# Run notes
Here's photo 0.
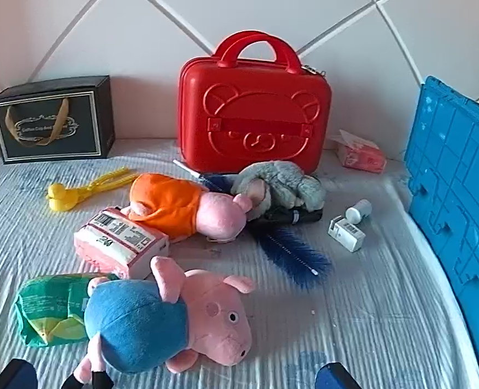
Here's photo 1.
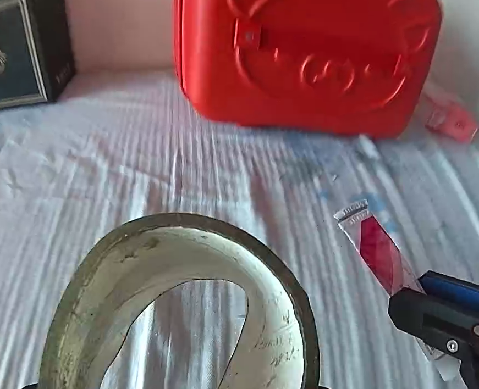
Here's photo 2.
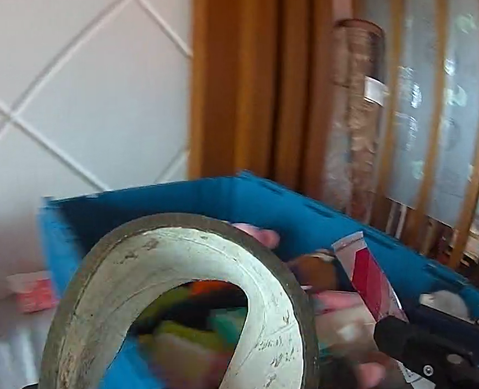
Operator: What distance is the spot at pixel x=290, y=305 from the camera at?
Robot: It's 3.6 inches away.
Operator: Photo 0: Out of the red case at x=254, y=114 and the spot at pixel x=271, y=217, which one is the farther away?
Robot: The red case at x=254, y=114 is the farther one.
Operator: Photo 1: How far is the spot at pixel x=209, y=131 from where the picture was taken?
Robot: Estimated at 15.0 inches.
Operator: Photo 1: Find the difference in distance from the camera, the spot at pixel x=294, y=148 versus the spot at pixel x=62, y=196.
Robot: By about 3.9 inches.
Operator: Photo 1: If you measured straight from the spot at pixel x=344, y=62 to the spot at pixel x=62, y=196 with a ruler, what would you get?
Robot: I get 12.2 inches.
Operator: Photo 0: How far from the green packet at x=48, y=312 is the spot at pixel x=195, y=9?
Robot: Close to 26.8 inches.
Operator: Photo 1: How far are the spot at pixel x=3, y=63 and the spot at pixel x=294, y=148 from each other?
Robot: That's roughly 15.1 inches.
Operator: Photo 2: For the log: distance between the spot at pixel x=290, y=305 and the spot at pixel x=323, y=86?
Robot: roughly 40.8 inches
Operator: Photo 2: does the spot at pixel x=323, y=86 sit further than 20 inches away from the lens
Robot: Yep.
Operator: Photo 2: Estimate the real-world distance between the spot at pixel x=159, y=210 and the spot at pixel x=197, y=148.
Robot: Approximately 10.7 inches.
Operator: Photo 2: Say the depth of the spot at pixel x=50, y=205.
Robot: It's roughly 17.1 inches from the lens.
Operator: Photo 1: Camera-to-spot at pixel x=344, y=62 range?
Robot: 12.8 inches from the camera.
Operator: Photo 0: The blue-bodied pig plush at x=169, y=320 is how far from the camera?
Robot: 12.3 inches from the camera.
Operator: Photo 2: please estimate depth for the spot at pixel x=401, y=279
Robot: About 16.4 inches.
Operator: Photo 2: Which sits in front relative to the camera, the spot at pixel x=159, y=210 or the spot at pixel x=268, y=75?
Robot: The spot at pixel x=159, y=210 is closer.
